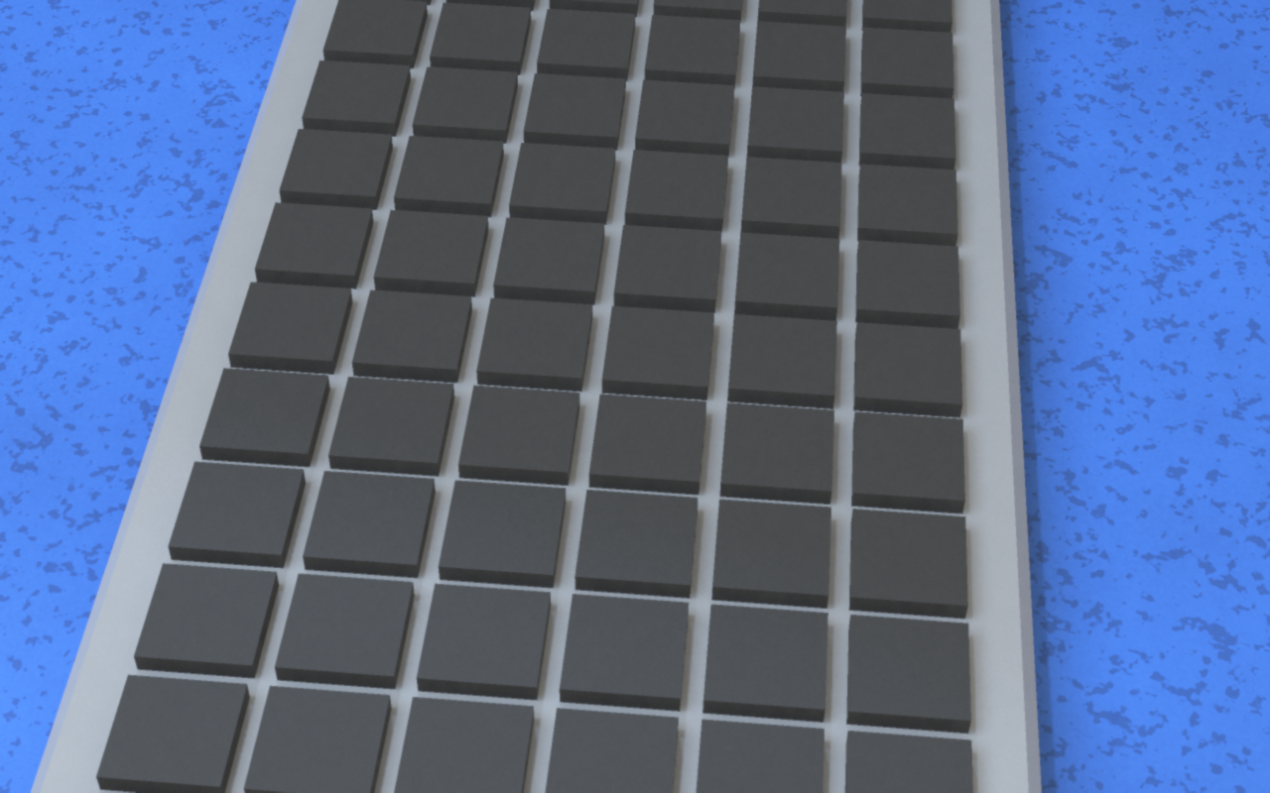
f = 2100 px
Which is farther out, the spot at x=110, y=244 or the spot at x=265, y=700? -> The spot at x=110, y=244
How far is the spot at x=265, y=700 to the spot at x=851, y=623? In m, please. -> 0.079 m
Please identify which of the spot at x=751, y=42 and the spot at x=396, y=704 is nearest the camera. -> The spot at x=396, y=704
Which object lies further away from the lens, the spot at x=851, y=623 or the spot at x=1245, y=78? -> The spot at x=1245, y=78
